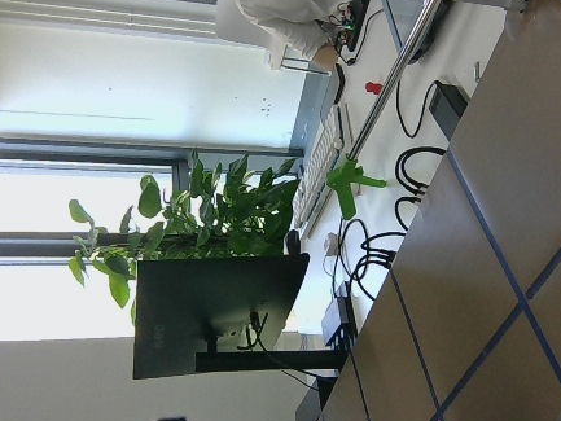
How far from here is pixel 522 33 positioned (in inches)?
23.84

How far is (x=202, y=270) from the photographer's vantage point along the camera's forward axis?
1.112 metres

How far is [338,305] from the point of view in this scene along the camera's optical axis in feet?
4.299

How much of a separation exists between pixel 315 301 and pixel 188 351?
1.184ft

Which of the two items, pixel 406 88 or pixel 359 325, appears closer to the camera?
pixel 406 88

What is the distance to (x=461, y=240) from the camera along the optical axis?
2.350 feet

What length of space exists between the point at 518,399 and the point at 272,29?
4.469ft

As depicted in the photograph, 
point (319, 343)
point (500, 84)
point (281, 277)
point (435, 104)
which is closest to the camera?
point (500, 84)

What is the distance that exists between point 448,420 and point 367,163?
623mm

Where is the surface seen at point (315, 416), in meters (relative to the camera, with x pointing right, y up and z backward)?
(0.077, -0.450, -1.315)

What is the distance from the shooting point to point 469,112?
703 millimetres

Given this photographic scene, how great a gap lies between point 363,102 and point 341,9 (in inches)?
9.55

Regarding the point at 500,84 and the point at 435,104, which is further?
the point at 435,104

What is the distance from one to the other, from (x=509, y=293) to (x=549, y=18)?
27.9 centimetres

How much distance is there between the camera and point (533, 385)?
0.581 meters

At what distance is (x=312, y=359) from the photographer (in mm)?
1280

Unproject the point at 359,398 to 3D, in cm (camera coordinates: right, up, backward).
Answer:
(13.8, -32.9, -104.6)

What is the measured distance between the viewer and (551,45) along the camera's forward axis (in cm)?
56.2

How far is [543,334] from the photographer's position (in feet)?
1.860

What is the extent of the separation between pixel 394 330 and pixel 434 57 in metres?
0.437

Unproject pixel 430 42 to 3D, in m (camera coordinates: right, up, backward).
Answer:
(0.243, 0.273, -0.962)

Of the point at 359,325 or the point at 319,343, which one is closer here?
the point at 359,325

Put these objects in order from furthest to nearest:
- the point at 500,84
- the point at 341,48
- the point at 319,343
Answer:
1. the point at 319,343
2. the point at 341,48
3. the point at 500,84
